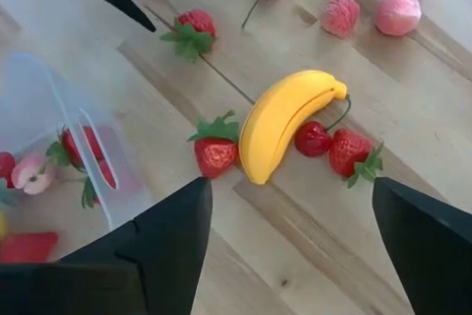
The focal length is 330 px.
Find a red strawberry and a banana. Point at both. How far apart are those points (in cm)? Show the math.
Red strawberry: at (24, 248), depth ≈ 23.9 cm
Banana: at (302, 93), depth ≈ 22.8 cm
Offset in the image plane ≈ 23.0 cm
Depth offset = 23.9 - 22.8 = 1.1 cm
Distance = √(offset in the image plane² + depth offset²) = √(23.0² + 1.1²) = 23.0 cm
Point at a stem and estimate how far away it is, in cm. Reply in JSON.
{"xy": [347, 99], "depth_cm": 25.2}
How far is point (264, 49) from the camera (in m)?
0.27
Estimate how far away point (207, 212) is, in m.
0.10
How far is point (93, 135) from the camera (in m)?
0.21
